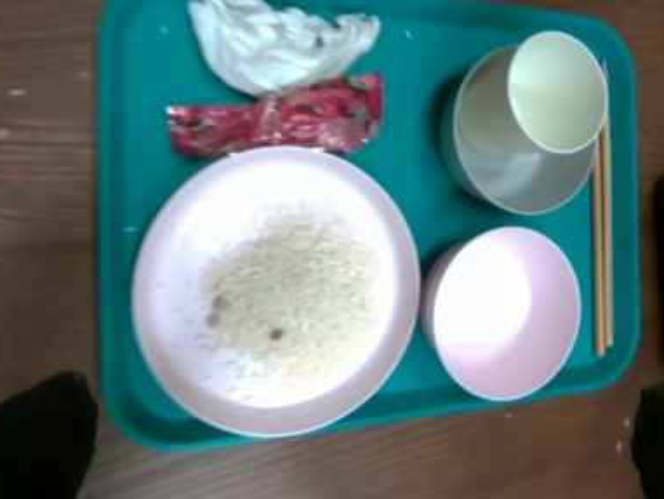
how wide would u say the cup at x=532, y=108 is Answer: 9.0 cm
Any idea how far the red printed wrapper at x=320, y=115 is from the cup at x=532, y=108? Answer: 13.5 cm
